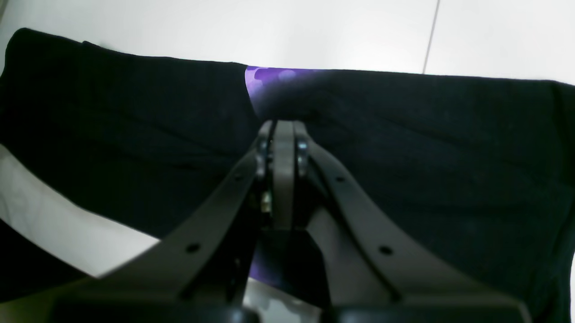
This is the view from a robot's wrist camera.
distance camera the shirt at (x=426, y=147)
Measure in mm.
183 mm.
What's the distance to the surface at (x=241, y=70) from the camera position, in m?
0.226 m.
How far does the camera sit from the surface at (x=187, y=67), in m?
0.238 m.
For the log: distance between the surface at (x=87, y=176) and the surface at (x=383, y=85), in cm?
29.5 cm.
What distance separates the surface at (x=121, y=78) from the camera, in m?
0.253 m.
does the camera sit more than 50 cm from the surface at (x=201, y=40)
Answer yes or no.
No.
